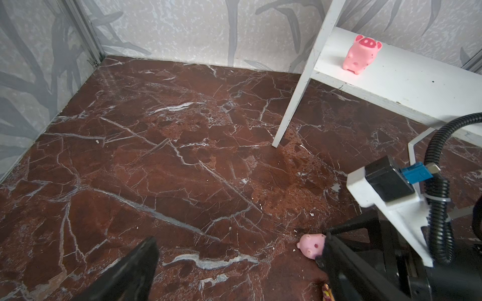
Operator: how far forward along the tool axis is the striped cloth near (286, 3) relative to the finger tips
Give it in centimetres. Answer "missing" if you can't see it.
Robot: missing
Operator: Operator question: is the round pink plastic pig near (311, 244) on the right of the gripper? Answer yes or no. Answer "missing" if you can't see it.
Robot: Yes
